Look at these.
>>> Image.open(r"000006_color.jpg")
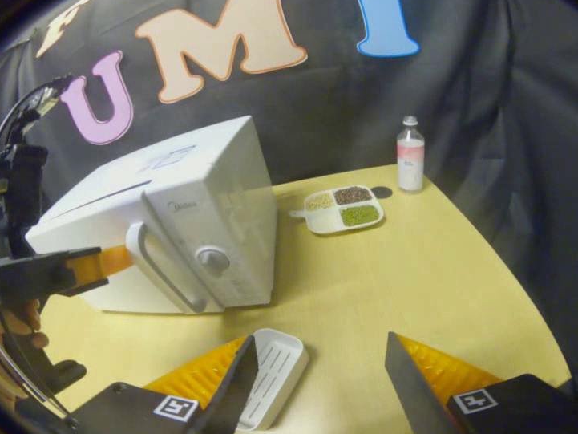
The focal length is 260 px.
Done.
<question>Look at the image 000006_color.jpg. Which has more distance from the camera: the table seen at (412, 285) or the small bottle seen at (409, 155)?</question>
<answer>the small bottle</answer>
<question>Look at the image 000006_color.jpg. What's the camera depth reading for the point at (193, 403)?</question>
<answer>2.5 inches</answer>
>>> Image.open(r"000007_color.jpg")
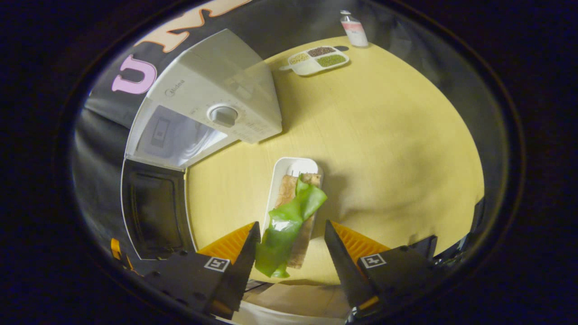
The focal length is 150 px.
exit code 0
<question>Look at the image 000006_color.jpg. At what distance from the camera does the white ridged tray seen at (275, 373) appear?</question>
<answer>10.5 inches</answer>
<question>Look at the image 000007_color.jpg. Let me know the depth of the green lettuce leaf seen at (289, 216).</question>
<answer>4.6 inches</answer>
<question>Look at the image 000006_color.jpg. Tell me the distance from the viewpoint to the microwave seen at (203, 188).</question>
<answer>9.7 inches</answer>
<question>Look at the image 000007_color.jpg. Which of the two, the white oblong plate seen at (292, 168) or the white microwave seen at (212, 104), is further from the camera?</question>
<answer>the white oblong plate</answer>
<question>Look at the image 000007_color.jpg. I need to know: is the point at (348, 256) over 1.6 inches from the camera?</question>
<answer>yes</answer>
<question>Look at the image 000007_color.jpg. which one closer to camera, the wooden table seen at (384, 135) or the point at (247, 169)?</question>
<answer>the wooden table seen at (384, 135)</answer>
